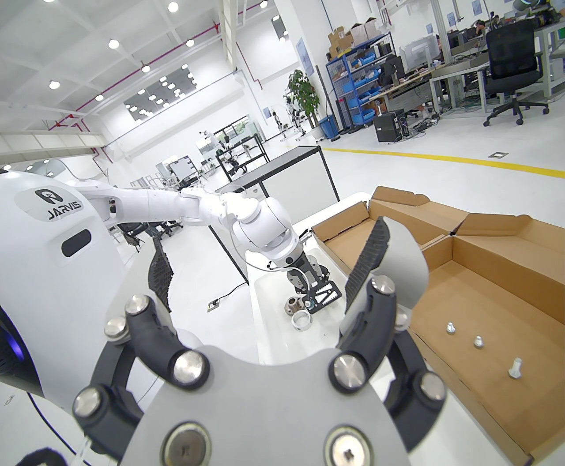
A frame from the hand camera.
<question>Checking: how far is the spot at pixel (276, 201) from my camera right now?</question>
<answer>The picture puts the spot at pixel (276, 201) at a depth of 41 cm.</answer>
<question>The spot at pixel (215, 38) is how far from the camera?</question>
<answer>Relative to the camera, the spot at pixel (215, 38) sits at a depth of 570 cm.</answer>
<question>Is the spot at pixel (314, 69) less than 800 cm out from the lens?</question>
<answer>Yes.</answer>
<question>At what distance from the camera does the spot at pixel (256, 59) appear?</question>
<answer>The depth of the spot at pixel (256, 59) is 594 cm.</answer>
